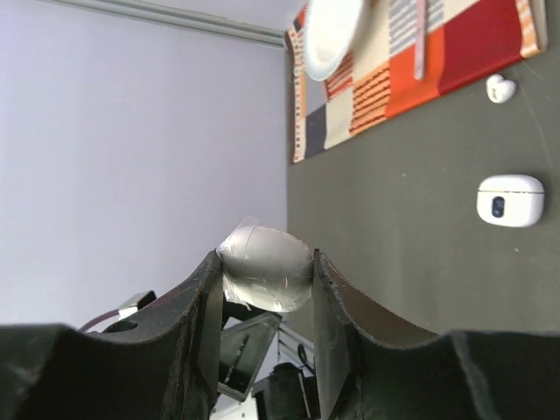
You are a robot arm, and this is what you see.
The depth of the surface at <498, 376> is 0.031 metres.
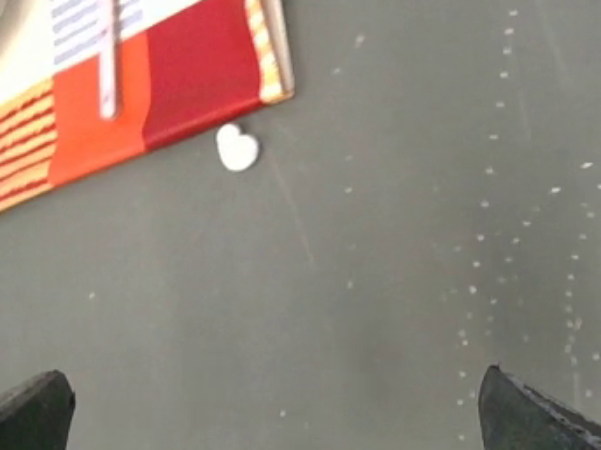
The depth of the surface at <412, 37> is 0.346 metres.
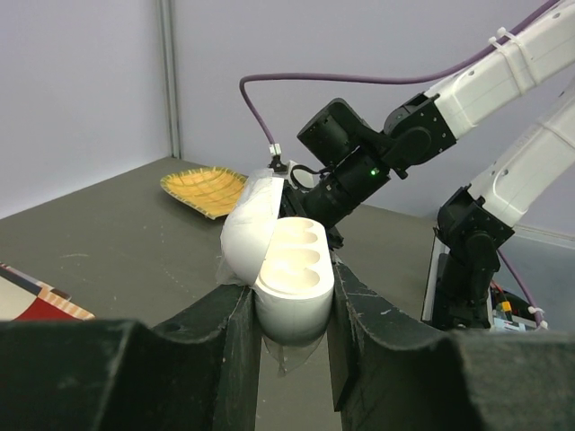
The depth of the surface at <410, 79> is 0.578 metres.
